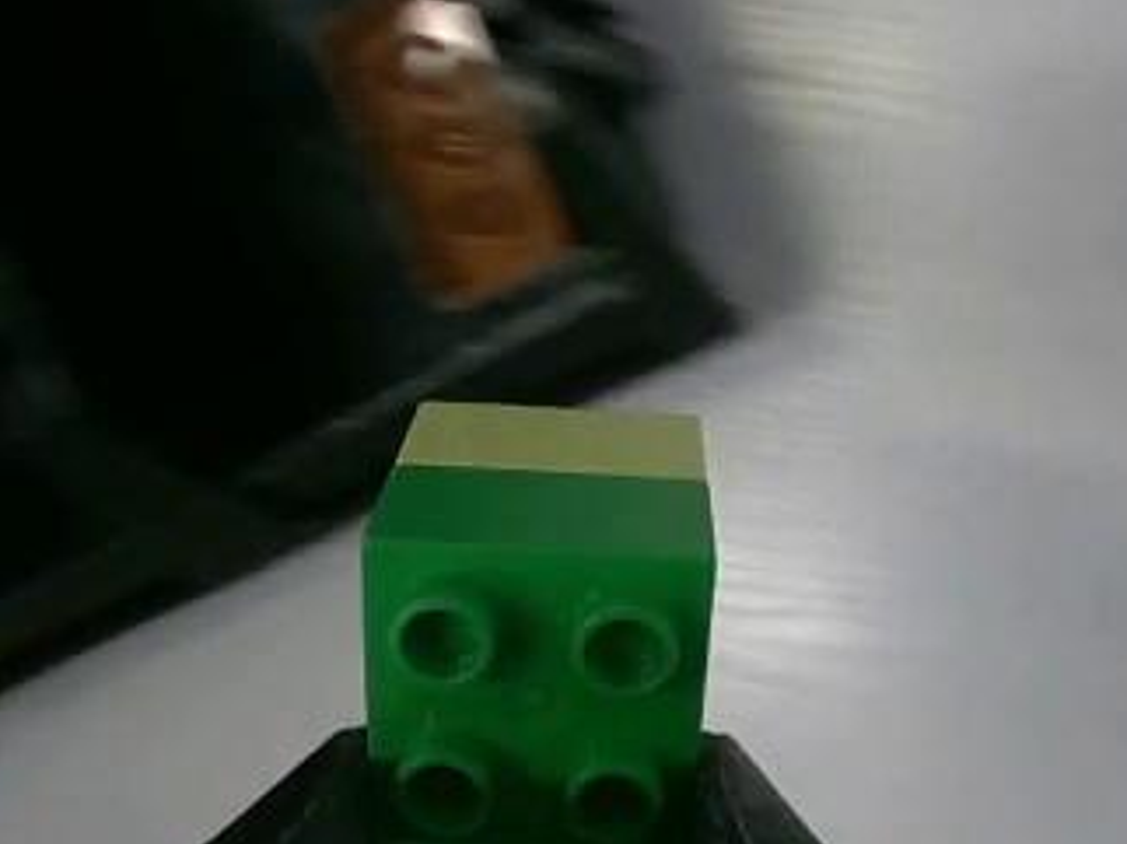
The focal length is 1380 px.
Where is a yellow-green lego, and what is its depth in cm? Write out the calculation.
Location: (558, 436)
Edges: (412, 434), (702, 449)
Span in the image = sqrt((702 - 412)^2 + (449 - 434)^2) = 290 px
Physical span: about 3.1 cm
Distance from the camera = focal length * physical span / span in the image = 1380 * 3.1 / 290 = 14.8 cm
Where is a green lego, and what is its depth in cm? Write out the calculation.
Location: (544, 674)
Edges: (364, 630), (710, 651)
Span in the image = sqrt((710 - 364)^2 + (651 - 630)^2) = 347 px
Physical span: about 3.2 cm
Distance from the camera = focal length * physical span / span in the image = 1380 * 3.2 / 347 = 12.7 cm
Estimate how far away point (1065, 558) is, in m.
0.263
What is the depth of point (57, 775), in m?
0.361
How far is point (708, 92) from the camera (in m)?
0.262
